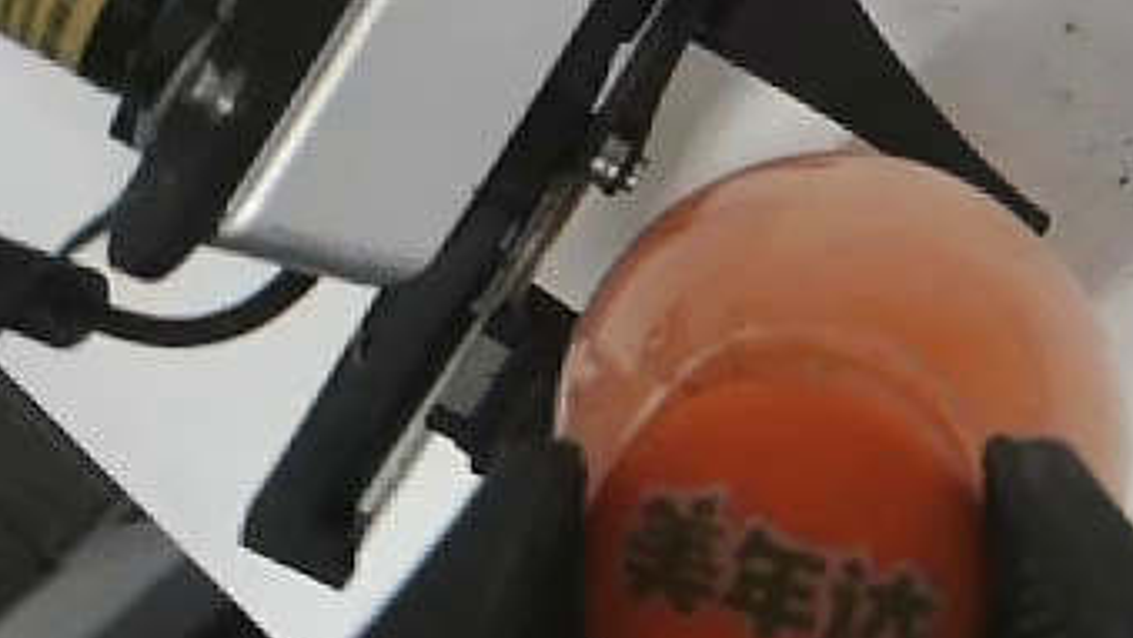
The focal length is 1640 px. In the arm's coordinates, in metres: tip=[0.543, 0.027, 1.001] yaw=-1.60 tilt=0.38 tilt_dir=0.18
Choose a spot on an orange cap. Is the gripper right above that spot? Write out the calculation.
Orange cap: at (780, 609)
Going straight down, the gripper lands at: (789, 574)
Offset right in the image ~ -0.001 m
Offset up in the image ~ -0.001 m
Image right, in the arm's axes = (cos(yaw), sin(yaw)) = (cos(-1.60), sin(-1.60)) = (-0.029, -1.000)
Image up, in the arm's axes = (-sin(yaw), cos(yaw)) = (1.000, -0.029)
Move = offset right * image right + offset up * image up = -0.001 * (-0.029, -1.000) + (-0.001) * (1.000, -0.029) = (-0.001, 0.001) m
New position = tip + move = (0.543, 0.027) + (-0.001, 0.001) = (0.542, 0.028) m
Distance to move = sqrt((-0.001)**2 + 0.001**2) = 0.001 m
Lined up (within 0.02 m)? 0.001 < 0.02, so yes
